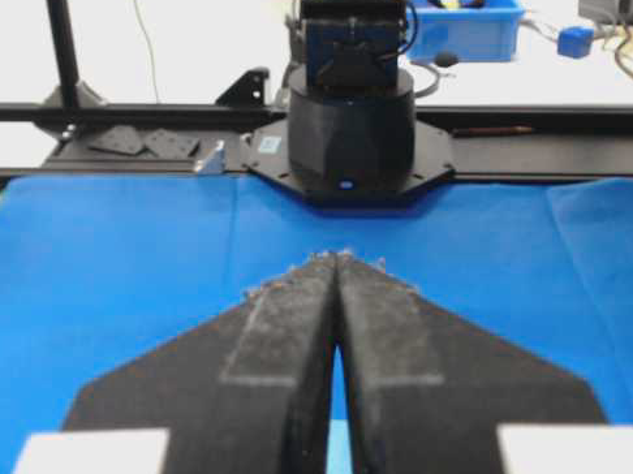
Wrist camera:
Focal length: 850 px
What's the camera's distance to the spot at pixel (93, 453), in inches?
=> 3.1
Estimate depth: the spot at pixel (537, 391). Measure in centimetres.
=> 8.5
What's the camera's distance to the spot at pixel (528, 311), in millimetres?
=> 633
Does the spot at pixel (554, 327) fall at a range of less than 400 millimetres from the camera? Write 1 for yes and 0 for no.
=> 0
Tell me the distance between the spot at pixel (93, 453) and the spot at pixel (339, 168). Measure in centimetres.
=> 67.8
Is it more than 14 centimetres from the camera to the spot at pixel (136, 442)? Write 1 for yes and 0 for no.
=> 0
